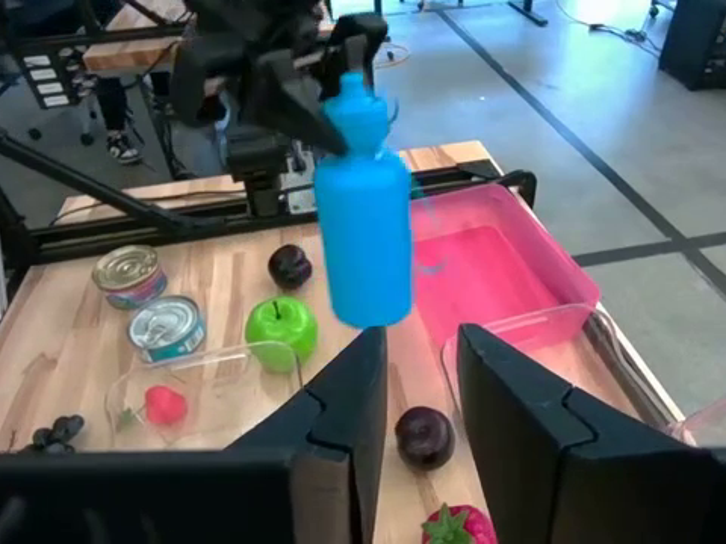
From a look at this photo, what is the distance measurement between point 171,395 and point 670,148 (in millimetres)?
2880

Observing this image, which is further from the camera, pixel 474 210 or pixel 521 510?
pixel 474 210

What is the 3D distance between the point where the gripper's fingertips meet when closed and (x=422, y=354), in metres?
0.473

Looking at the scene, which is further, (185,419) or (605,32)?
(605,32)

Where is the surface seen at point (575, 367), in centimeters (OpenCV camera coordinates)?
(23.7, 10.7, 53.7)

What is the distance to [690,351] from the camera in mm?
1571

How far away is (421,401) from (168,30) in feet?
5.132

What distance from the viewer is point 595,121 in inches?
112.75

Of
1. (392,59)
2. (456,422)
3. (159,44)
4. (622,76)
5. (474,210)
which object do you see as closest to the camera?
(456,422)

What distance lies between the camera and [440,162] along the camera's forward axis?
88.8 centimetres

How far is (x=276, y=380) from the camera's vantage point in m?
0.563

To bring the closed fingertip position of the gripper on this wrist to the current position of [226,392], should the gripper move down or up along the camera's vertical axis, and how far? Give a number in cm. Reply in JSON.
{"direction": "down", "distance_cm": 11.6}

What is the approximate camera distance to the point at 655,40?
3.779 metres

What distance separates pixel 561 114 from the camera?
2984mm

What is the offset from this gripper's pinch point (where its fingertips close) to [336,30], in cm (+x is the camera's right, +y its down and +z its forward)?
(-3.6, -21.0, 28.3)

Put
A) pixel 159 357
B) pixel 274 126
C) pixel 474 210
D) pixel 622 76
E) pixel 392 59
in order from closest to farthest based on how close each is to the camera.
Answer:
pixel 274 126 < pixel 159 357 < pixel 474 210 < pixel 622 76 < pixel 392 59

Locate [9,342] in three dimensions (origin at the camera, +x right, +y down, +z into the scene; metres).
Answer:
(-0.445, 0.089, 0.636)

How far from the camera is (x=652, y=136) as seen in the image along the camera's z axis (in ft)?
8.813

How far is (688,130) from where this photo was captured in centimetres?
271.7

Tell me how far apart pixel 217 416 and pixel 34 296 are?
36.3 cm

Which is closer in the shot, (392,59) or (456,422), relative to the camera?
(456,422)

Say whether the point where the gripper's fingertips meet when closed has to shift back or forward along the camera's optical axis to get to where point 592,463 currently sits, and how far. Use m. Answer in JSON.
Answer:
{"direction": "back", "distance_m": 0.055}

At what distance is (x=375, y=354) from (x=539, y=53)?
170.04 inches

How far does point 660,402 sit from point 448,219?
36.6 centimetres

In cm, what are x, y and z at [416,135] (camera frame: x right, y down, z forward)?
(32.1, -81.4, 291.3)

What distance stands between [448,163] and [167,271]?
501 millimetres

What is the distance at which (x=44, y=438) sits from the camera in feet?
1.562
